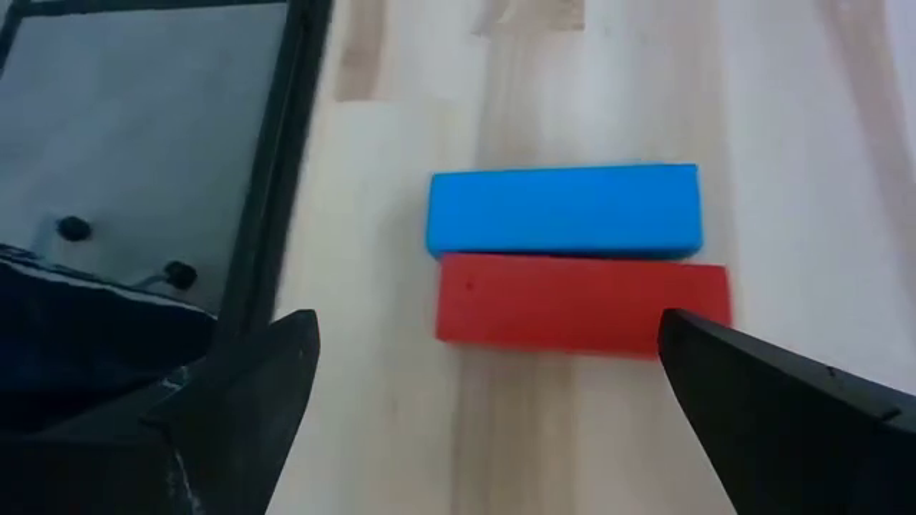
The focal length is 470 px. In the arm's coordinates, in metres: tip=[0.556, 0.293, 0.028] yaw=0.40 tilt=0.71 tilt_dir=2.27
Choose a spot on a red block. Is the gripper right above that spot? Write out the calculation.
Red block: at (580, 303)
Going straight down, the gripper lands at: (509, 340)
Gap right in the picture ≈ 0.019 m
Gap up in the picture ≈ 0.009 m
Picture right, in the arm's axes = (cos(yaw), sin(yaw)) = (cos(0.40), sin(0.40)) = (0.921, 0.389)
Picture up, in the arm's axes = (-sin(yaw), cos(yaw)) = (-0.389, 0.921)
Move = gap right · picture right + gap up · picture up = 0.019 · (0.921, 0.389) + 0.009 · (-0.389, 0.921) = (0.014, 0.016) m
Goal = tip + move = (0.556, 0.293) + (0.014, 0.016) = (0.570, 0.309) m
Distance to move = √(0.014² + 0.016²) = 0.021 m
Lined up (within 0.02 m)? 0.021 ≥ 0.02, so no
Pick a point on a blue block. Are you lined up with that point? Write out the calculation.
Blue block: at (567, 212)
Going straight down, the gripper lands at: (509, 340)
Gap right in the picture ≈ 0.017 m
Gap up in the picture ≈ 0.034 m
Picture right, in the arm's axes = (cos(yaw), sin(yaw)) = (cos(0.40), sin(0.40)) = (0.921, 0.389)
Picture up, in the arm's axes = (-sin(yaw), cos(yaw)) = (-0.389, 0.921)
Move = gap right · picture right + gap up · picture up = 0.017 · (0.921, 0.389) + 0.034 · (-0.389, 0.921) = (0.002, 0.038) m
Goal = tip + move = (0.556, 0.293) + (0.002, 0.038) = (0.558, 0.331) m
Distance to move = √(0.002² + 0.038²) = 0.038 m
Lined up (within 0.02 m)? 0.038 ≥ 0.02, so no
